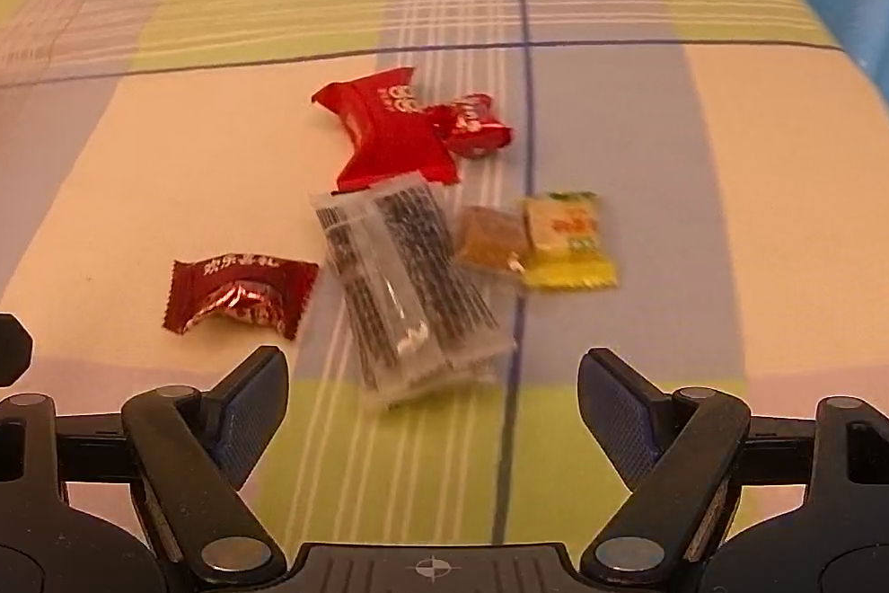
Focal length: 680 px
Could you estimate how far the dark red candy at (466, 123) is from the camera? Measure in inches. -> 10.2
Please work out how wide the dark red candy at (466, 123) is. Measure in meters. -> 0.024
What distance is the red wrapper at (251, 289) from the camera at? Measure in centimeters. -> 22.2
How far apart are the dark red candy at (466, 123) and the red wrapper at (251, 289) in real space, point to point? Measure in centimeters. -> 10.2
